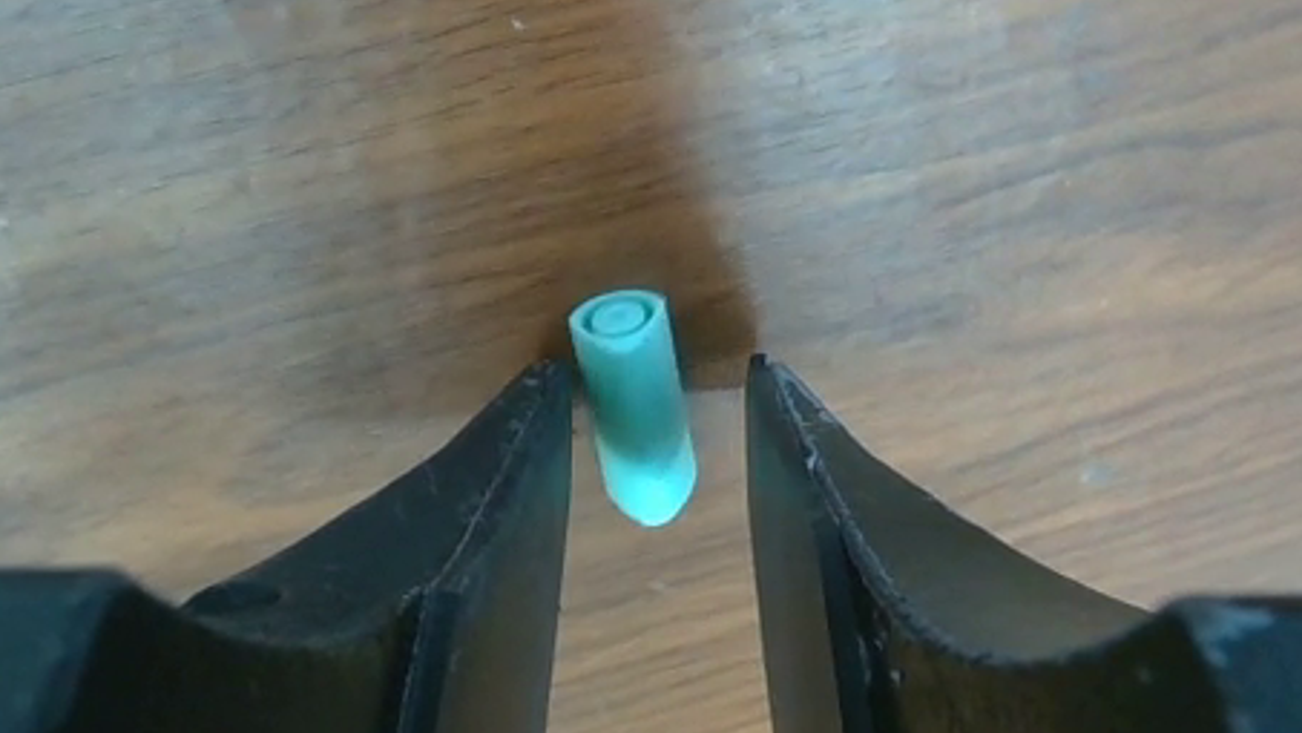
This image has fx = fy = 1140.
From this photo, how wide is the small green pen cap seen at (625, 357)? I'd put it at 0.012 m.
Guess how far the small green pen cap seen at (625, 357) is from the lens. Approximately 0.141 m.
